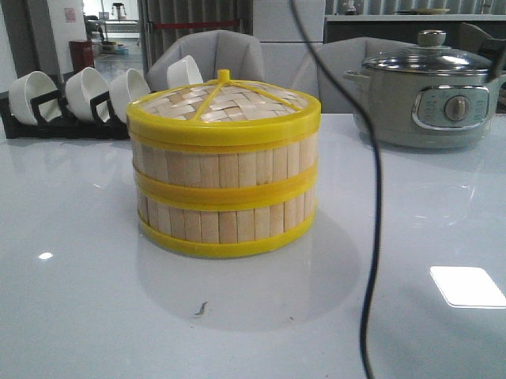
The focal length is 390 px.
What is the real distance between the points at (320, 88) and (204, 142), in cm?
79.7
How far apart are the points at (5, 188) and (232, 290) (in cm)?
41.8
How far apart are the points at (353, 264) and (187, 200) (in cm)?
17.9
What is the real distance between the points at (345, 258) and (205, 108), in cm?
21.1
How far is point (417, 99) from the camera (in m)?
0.639
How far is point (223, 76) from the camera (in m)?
0.432
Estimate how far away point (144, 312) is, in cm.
33.6
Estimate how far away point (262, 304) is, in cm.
34.4
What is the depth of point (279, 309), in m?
0.339
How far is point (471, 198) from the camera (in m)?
0.530
